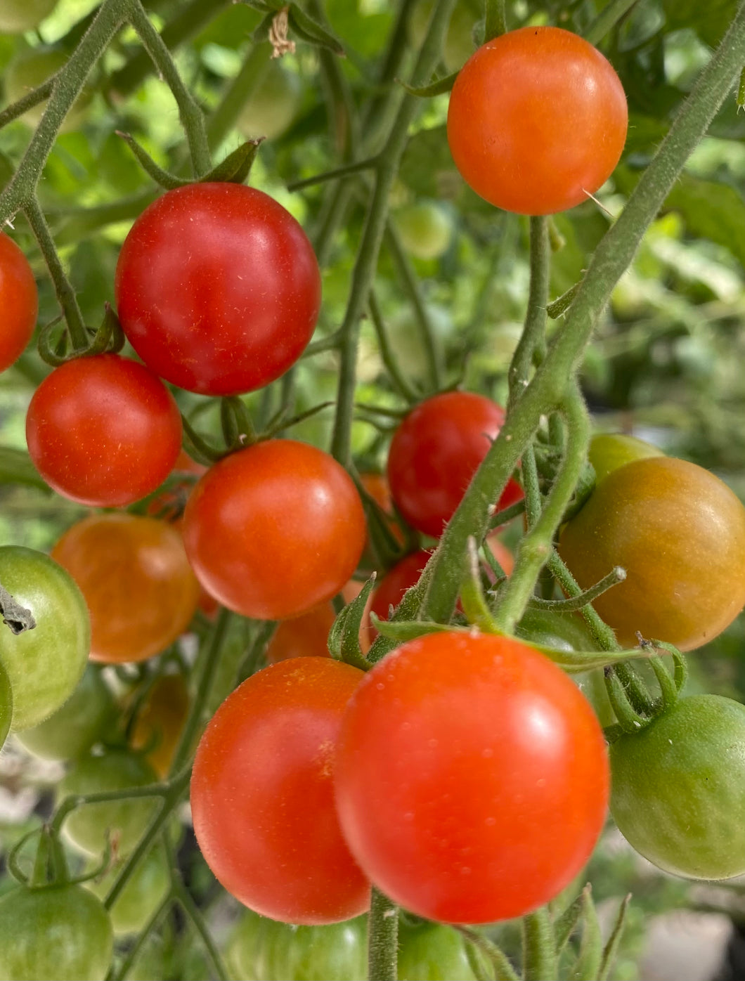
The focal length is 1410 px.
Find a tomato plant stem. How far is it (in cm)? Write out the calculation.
Location: (57, 275)
Edge pixels: (31, 199), (84, 348)
Size in pixels = sqrt((84 - 31)**2 + (348 - 199)**2) = 158 px
Real size ~ 2.3 cm
Distance from the camera = focal length * real size / size in pixels = 1410 * 2.3 / 158 = 20.5 cm
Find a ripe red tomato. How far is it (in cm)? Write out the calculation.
Location: (469, 778)
Edge pixels: (443, 633), (497, 919)
Size in pixels = sqrt((497 - 443)**2 + (919 - 633)**2) = 291 px
Real size ~ 3.0 cm
Distance from the camera = focal length * real size / size in pixels = 1410 * 3.0 / 291 = 14.5 cm
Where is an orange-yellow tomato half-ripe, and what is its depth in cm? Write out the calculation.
Location: (536, 120)
Edge pixels: (514, 210), (557, 27)
Size in pixels = sqrt((557 - 514)**2 + (210 - 27)**2) = 188 px
Real size ~ 2.5 cm
Distance from the camera = focal length * real size / size in pixels = 1410 * 2.5 / 188 = 18.8 cm
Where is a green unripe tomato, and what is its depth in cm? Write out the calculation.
Location: (108, 811)
Edge pixels: (93, 854), (123, 750)
Size in pixels = sqrt((123 - 93)**2 + (854 - 750)**2) = 108 px
Real size ~ 2.1 cm
Distance from the camera = focal length * real size / size in pixels = 1410 * 2.1 / 108 = 27.4 cm
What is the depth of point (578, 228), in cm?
28.8
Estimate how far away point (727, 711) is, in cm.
18.3
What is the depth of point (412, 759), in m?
0.145
